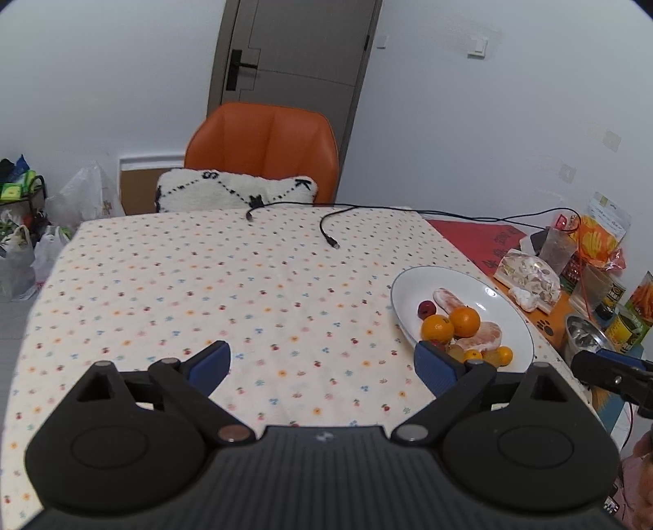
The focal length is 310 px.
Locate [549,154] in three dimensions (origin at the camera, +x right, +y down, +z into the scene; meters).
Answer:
(0.729, -0.383, 0.726)

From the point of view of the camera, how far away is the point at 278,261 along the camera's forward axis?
0.426 metres

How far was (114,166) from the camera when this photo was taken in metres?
1.310

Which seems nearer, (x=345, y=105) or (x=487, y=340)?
(x=487, y=340)

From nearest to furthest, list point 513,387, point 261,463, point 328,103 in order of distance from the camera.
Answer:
point 261,463
point 513,387
point 328,103

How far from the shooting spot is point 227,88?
1.342 m

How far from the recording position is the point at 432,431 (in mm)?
57

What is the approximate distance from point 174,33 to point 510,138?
160.9cm

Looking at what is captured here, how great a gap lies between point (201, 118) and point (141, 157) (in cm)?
39.6

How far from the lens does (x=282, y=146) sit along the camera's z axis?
89.8cm

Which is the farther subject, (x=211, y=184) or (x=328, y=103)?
(x=328, y=103)

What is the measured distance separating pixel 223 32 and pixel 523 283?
65.75 inches

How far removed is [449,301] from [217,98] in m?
1.553

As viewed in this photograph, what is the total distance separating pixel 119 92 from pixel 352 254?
5.075 ft

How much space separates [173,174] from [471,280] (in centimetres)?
81.8

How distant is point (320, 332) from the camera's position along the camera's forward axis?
12.96 inches

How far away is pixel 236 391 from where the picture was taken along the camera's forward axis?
24.7 centimetres

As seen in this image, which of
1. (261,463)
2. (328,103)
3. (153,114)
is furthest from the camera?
(328,103)

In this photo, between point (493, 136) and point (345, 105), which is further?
point (345, 105)

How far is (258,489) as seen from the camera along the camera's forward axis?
41mm

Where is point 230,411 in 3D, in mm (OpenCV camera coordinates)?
(-79, 117, 230)

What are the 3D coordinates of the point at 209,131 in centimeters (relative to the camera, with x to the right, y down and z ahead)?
(-35.3, -43.2, 81.5)

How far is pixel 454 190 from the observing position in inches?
44.63
